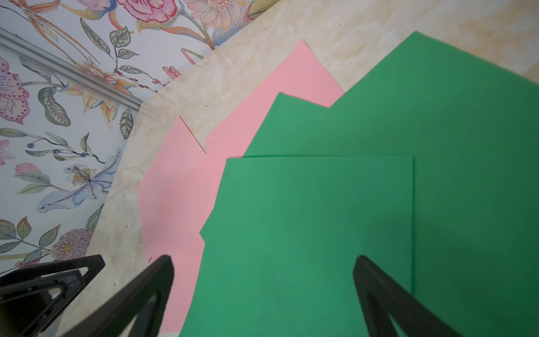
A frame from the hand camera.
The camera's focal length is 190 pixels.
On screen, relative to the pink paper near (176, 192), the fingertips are lower.
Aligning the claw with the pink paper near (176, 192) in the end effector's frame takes 14 cm left and 9 cm down.
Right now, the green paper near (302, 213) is 7 cm from the gripper tips.
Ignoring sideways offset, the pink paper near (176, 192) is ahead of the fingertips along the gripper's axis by 19 cm.
